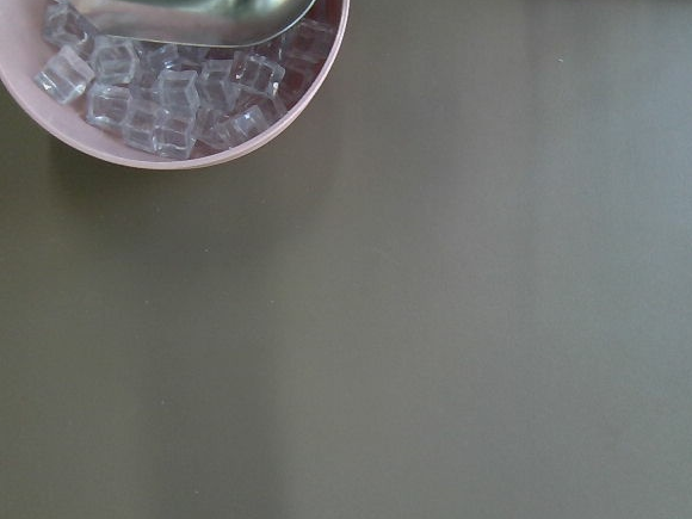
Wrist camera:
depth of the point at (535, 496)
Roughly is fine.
38 centimeters
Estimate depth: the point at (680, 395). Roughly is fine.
38 centimeters
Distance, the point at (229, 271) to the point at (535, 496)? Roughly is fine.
26 centimeters
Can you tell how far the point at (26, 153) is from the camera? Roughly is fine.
38 centimeters
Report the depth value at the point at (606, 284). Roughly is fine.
39 centimeters
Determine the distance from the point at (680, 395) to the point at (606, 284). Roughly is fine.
9 centimeters
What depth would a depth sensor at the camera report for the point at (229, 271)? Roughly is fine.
38 centimeters
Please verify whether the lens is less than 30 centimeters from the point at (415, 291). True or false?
false
